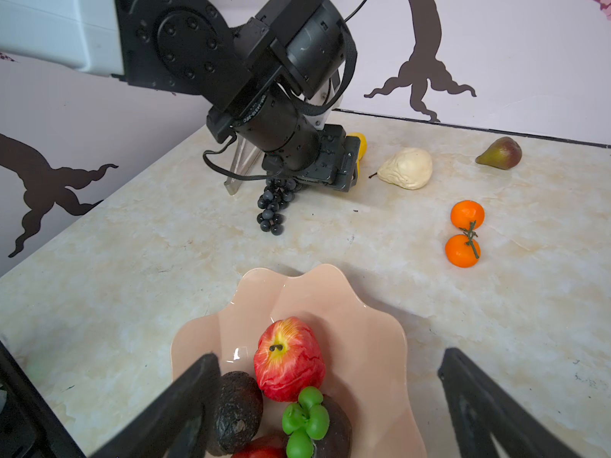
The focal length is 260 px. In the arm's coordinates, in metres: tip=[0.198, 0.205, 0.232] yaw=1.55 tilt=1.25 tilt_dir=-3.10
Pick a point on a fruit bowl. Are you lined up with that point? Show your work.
Fruit bowl: pixel (359, 334)
Where the gripper would land if lowered straight down: (362, 437)
Offset right in the image ≈ 0.004 m
Offset up in the image ≈ 0.080 m
Image right, in the arm's axes = (cos(yaw), sin(yaw)) = (cos(1.55), sin(1.55)) = (0.021, 1.000)
Image up, in the arm's axes = (-sin(yaw), cos(yaw)) = (-1.000, 0.021)
Move = offset right × image right + offset up × image up = 0.004 × (0.021, 1.000) + 0.080 × (-1.000, 0.021) = (-0.080, 0.006) m
Target = tip + move = (0.198, 0.205) + (-0.080, 0.006) = (0.118, 0.211) m
Distance to move = √((-0.080)² + 0.006²) = 0.080 m
Lined up (within 0.02 m)? 0.080 ≥ 0.02, so no
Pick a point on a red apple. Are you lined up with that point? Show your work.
Red apple: pixel (288, 358)
Where the gripper would land if lowered straight down: (362, 437)
Offset right in the image ≈ -0.060 m
Offset up in the image ≈ 0.049 m
Image right, in the arm's axes = (cos(yaw), sin(yaw)) = (cos(1.55), sin(1.55)) = (0.021, 1.000)
Image up, in the arm's axes = (-sin(yaw), cos(yaw)) = (-1.000, 0.021)
Move = offset right × image right + offset up × image up = -0.060 × (0.021, 1.000) + 0.049 × (-1.000, 0.021) = (-0.050, -0.059) m
Target = tip + move = (0.198, 0.205) + (-0.050, -0.059) = (0.148, 0.146) m
Distance to move = √((-0.050)² + (-0.059)²) = 0.077 m
Lined up (within 0.02 m)? 0.077 ≥ 0.02, so no
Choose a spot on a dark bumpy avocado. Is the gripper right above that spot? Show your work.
Dark bumpy avocado: pixel (239, 403)
Where the gripper would land if lowered straight down: (362, 437)
Offset right in the image ≈ -0.096 m
Offset up in the image ≈ 0.016 m
Image right, in the arm's axes = (cos(yaw), sin(yaw)) = (cos(1.55), sin(1.55)) = (0.021, 1.000)
Image up, in the arm's axes = (-sin(yaw), cos(yaw)) = (-1.000, 0.021)
Move = offset right × image right + offset up × image up = -0.096 × (0.021, 1.000) + 0.016 × (-1.000, 0.021) = (-0.018, -0.096) m
Target = tip + move = (0.198, 0.205) + (-0.018, -0.096) = (0.180, 0.109) m
Distance to move = √((-0.018)² + (-0.096)²) = 0.098 m
Lined up (within 0.02 m)? 0.098 ≥ 0.02, so no
